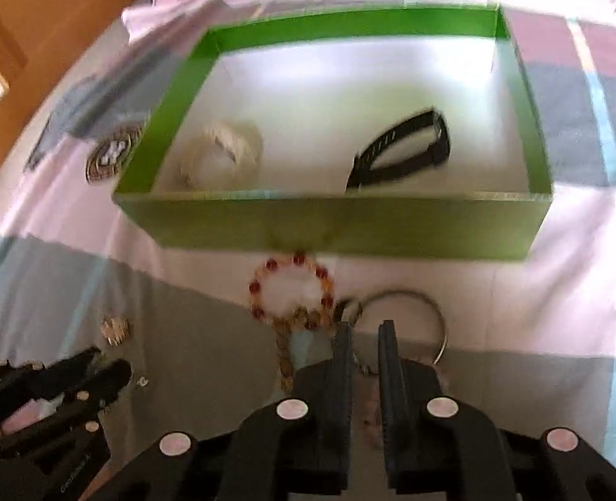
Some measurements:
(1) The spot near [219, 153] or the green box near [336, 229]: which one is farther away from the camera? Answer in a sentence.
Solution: It's the spot near [219, 153].
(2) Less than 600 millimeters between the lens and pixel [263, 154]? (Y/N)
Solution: Y
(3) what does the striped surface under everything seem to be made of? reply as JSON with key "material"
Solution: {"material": "fabric"}
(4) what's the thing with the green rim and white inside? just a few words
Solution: An open box
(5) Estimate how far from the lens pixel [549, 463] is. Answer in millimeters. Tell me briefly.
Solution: 52 millimeters or so.
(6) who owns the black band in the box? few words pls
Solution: Can't tell from a photo
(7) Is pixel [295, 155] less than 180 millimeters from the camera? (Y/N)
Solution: N
